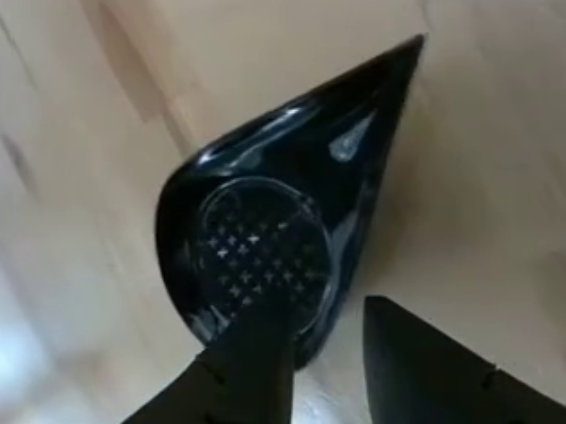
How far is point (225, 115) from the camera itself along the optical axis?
0.15 meters

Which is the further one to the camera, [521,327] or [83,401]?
[83,401]

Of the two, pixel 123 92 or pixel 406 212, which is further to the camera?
pixel 123 92

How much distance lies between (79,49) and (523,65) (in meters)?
0.13

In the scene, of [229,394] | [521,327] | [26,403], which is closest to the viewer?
[229,394]

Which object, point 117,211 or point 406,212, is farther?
point 117,211

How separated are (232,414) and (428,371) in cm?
2.7

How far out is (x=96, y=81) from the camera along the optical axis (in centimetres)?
17.4

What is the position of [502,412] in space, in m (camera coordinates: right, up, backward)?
(0.024, -0.022, -0.064)

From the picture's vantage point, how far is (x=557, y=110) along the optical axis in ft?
0.35

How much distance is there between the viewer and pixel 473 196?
119mm

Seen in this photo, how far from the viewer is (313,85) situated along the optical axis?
0.13m

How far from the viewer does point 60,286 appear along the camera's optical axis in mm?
214

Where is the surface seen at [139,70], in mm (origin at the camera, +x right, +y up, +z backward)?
(-40, 39, -163)

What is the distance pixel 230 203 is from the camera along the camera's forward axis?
4.65 inches

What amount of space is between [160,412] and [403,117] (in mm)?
83

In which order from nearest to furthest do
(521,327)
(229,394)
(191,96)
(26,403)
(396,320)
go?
1. (229,394)
2. (396,320)
3. (521,327)
4. (191,96)
5. (26,403)

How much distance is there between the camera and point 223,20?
0.467 feet

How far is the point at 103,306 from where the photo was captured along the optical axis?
0.20m

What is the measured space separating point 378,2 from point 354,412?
10.1cm

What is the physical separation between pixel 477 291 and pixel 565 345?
2.0 centimetres

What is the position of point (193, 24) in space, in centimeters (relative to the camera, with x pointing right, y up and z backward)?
(-2.3, 4.8, -14.8)

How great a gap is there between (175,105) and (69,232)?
0.07m
